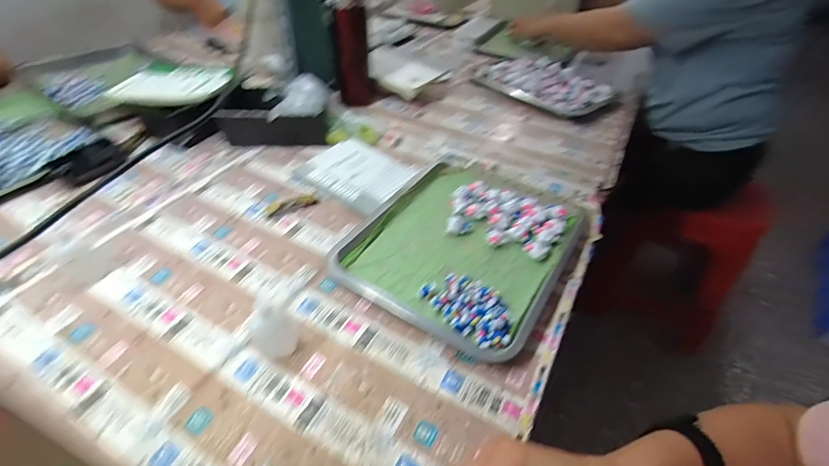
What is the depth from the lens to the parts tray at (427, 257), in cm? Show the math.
Edge pixels: (340, 239), (526, 342)
Actual size across the view ≈ 29.4 cm
Size in pixels = √((526 − 340)² + (342 − 239)²) = 213 px
Focal length ≈ 400 px
Depth = focal length × actual size ÷ size in pixels = 400 × 29.4 ÷ 213 = 55.2 cm
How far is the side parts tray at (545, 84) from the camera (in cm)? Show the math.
Edge pixels: (471, 78), (617, 97)
Actual size across the view ≈ 31.3 cm
Size in pixels = √((617 − 471)² + (97 − 78)²) = 147 px
Depth = focal length × actual size ÷ size in pixels = 400 × 31.3 ÷ 147 = 85.2 cm
